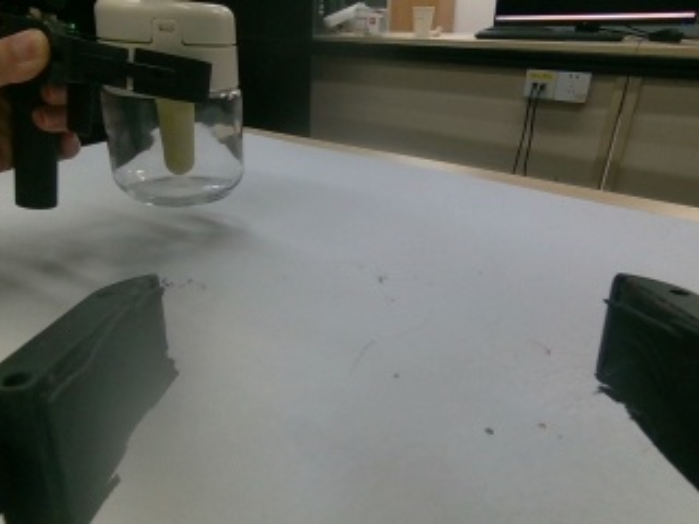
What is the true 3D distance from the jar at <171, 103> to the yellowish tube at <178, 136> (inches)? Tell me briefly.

As the crow flies, the jar at <171, 103> to the yellowish tube at <178, 136> is 0.8 inches.

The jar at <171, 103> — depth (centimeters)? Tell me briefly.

From the viewpoint of this photo, the jar at <171, 103> is 27.7 centimeters away.

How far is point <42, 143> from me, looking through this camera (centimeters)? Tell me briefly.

The camera is separated from point <42, 143> by 27.7 centimeters.

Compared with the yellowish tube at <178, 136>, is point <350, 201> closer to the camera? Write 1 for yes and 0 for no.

0

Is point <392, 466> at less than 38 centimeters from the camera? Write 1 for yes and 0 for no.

1

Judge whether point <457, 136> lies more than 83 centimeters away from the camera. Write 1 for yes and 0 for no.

1

